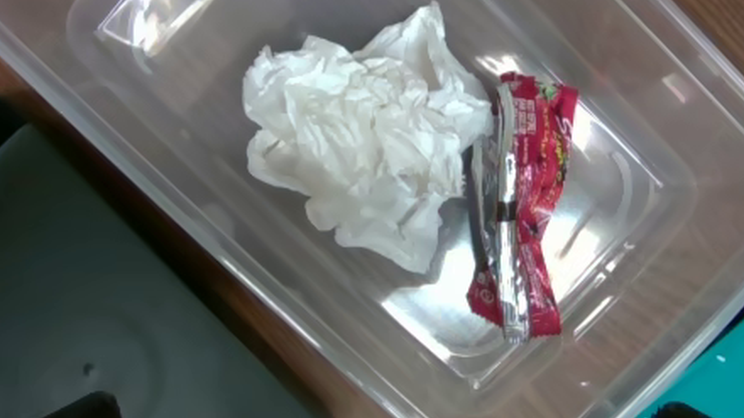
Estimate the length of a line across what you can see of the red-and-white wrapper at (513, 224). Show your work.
Real size ≈ 13.3 cm
Edges: (506, 337), (524, 75)
Size in the image = √((524 - 506)² + (337 - 75)²) = 263 px
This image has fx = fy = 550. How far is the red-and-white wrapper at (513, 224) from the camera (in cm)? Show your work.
Distance = focal length · real size / size in the image = 550 · 13.3 / 263 = 27.8 cm
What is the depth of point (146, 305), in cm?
31.4
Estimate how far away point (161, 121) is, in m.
0.303
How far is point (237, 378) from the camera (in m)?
0.318
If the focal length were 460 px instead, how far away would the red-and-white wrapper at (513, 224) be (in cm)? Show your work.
Distance = focal length · real size / size in the image = 460 · 13.3 / 263 = 23.3 cm
